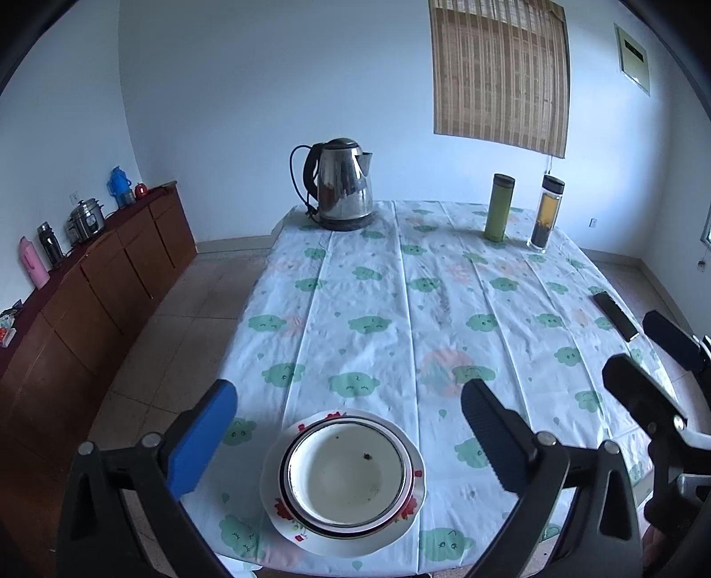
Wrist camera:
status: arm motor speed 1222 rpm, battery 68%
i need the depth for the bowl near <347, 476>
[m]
~0.253 m
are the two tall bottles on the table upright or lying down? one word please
upright
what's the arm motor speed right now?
the arm motor speed is 1222 rpm.
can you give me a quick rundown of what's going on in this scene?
it's a room with pale walls and a long table covered in a white cloth with green cloud-like shapes. on the table there's a kettle, two tall bottles, a dark phone-like object and a bowl sitting on a plate, with black gripper parts in the foreground. a low brown cabinet with a few flasks and other items on top runs along the left wall.
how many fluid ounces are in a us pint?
16 fluid ounces
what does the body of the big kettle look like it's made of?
shiny metal, probably stainless steel
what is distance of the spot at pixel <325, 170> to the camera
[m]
~0.660 m
